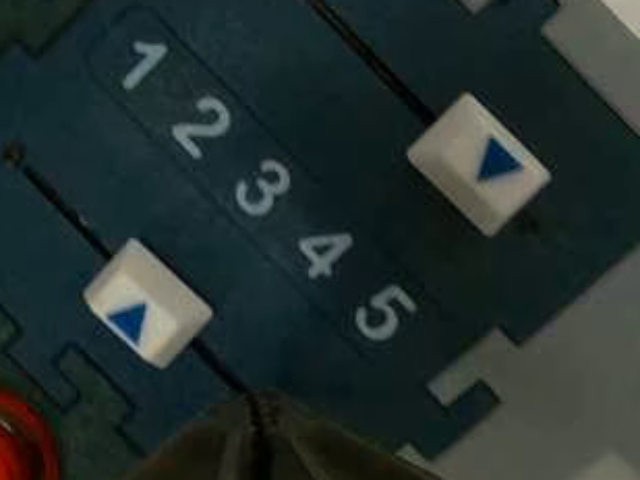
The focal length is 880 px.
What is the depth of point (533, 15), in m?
0.14
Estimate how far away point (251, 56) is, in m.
0.15
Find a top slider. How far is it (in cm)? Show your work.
Pixel: (477, 164)
Edges: (435, 122), (523, 210)
Apparent size = √((523 − 435)² + (210 − 122)²) = 124 px
Actual size ≈ 1.9 cm
Depth = focal length × actual size ÷ apparent size = 880 × 1.9 ÷ 124 = 13.5 cm
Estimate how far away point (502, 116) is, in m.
0.14
